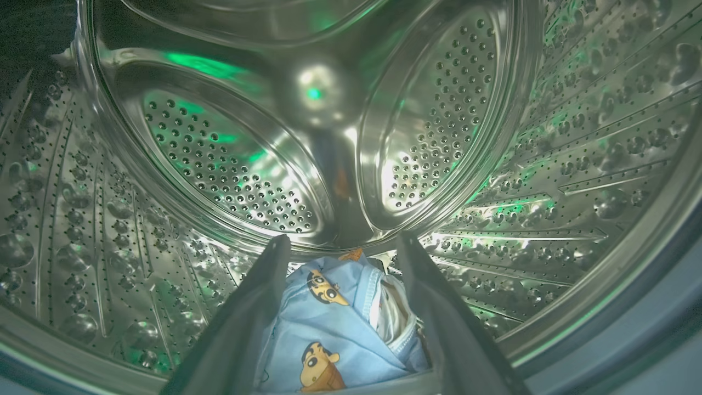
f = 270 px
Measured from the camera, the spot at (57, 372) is 11 cm away.
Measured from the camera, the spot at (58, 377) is 11 cm away.
